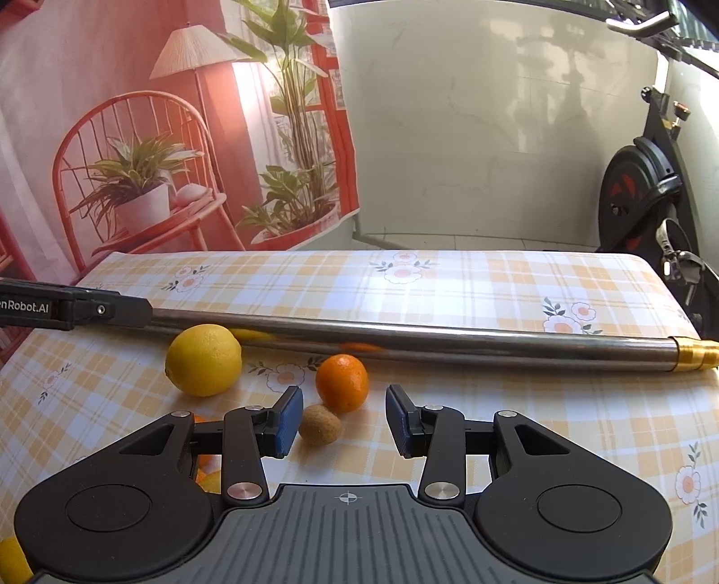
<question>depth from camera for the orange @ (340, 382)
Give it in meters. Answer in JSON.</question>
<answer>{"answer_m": 0.214}</answer>
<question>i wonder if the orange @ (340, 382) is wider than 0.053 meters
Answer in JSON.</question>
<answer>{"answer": false}</answer>
